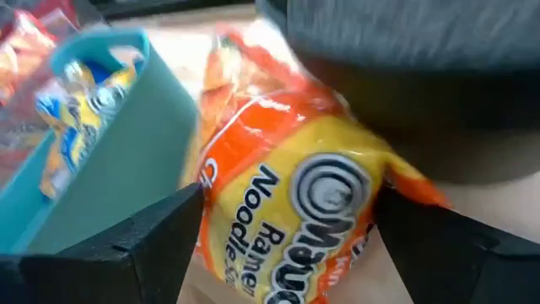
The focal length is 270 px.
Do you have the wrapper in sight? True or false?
True

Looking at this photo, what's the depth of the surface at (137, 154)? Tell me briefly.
The surface at (137, 154) has a depth from the camera of 0.146 m.

